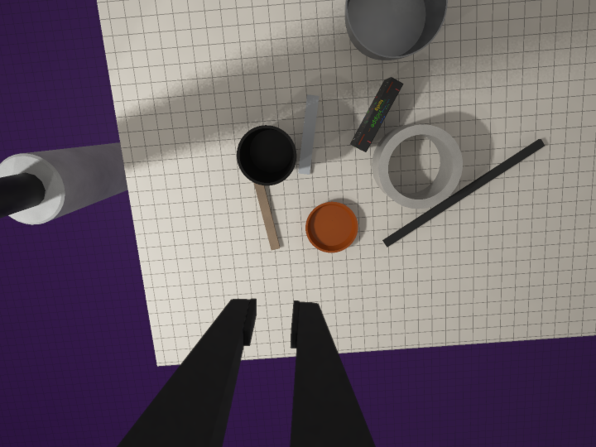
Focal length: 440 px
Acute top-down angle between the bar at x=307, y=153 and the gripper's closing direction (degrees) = 86 deg
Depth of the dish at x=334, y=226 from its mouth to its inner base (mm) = 11 mm
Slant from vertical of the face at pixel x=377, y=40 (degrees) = 90 deg
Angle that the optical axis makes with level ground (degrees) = 77 deg
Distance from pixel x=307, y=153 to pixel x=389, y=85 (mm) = 126 mm
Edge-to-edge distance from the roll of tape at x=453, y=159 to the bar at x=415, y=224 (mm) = 16 mm
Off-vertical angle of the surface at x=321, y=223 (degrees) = 90 deg
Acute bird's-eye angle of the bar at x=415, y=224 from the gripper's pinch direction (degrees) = 37 deg
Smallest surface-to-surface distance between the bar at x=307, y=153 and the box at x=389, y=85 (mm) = 46 mm
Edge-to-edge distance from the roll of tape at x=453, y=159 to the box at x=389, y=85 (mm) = 15 mm
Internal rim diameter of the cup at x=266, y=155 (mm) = 58 mm
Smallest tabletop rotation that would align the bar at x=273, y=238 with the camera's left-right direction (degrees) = 77 deg
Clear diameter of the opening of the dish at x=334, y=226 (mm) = 62 mm
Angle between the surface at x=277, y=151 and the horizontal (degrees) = 0 deg
